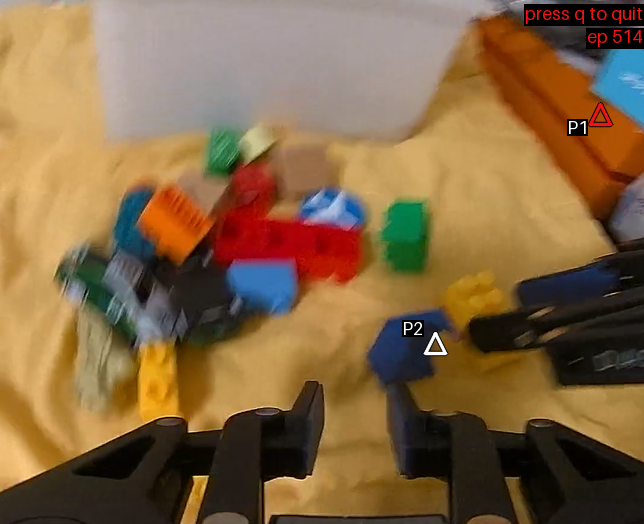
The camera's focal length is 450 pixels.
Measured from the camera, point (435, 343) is 0.217 metres away.
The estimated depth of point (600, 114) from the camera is 0.321 metres.
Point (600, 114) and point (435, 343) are 0.273 metres apart.
